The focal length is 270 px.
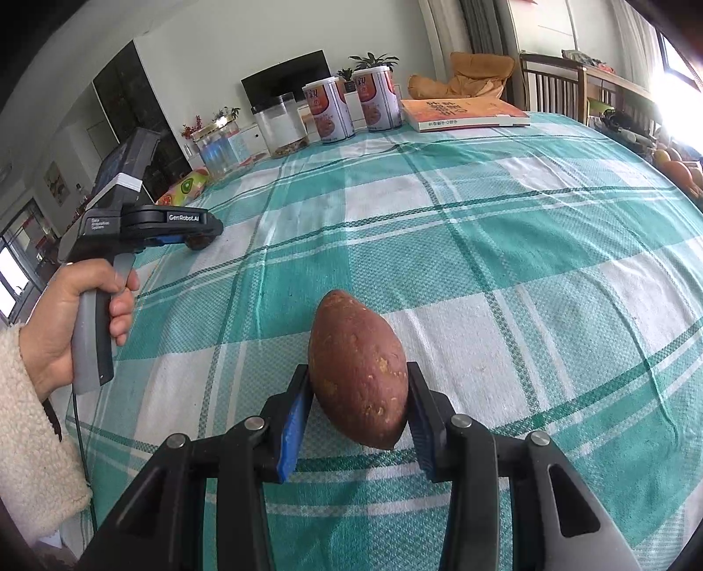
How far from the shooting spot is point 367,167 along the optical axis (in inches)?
11.63

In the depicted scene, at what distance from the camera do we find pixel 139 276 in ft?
0.983

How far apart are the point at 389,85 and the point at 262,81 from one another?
8.435ft

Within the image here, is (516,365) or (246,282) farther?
(246,282)

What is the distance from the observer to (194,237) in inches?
10.24

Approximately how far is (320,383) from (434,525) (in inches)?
2.97

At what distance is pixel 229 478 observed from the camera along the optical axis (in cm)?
5.0

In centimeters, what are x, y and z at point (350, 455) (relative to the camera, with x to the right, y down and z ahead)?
(-0.2, 6.7, 10.5)

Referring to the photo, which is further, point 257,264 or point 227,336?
point 257,264

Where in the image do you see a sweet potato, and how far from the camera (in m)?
(358, 371), 0.090 m

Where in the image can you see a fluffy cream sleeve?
(31,439)

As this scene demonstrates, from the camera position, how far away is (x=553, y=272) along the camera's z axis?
137mm

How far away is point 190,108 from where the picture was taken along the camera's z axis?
1929 millimetres

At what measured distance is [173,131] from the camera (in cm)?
200.7

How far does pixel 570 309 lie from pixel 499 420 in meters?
0.078

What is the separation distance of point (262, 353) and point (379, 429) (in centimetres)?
9.5

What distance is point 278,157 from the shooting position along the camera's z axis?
43.4 cm

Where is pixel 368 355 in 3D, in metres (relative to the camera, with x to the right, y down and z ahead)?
(0.004, 0.018, 0.092)
